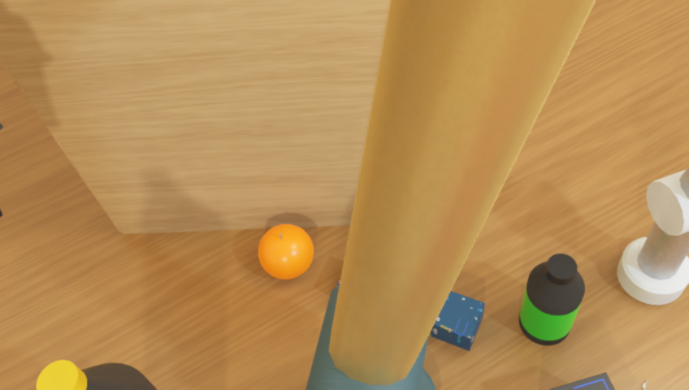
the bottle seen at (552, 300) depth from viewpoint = 70.6 cm.
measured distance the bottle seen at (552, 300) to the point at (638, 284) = 14.3 cm.
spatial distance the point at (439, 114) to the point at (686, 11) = 97.1 cm.
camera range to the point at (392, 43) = 28.0 cm.
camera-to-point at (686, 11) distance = 107.3 cm.
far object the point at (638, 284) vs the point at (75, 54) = The point at (638, 284).
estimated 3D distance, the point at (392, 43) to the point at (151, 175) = 60.4 cm.
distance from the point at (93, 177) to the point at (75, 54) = 20.7 cm.
